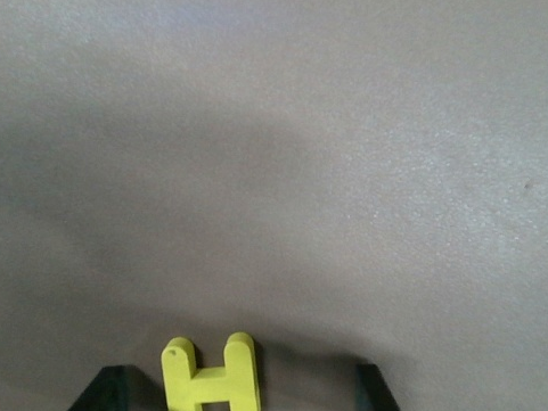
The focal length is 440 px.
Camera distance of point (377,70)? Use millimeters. 139
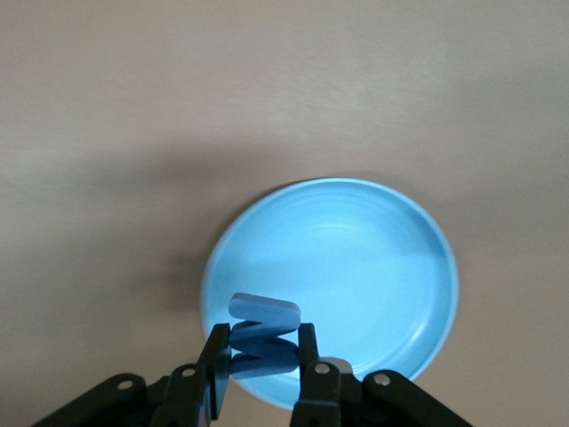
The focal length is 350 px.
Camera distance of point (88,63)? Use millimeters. 243
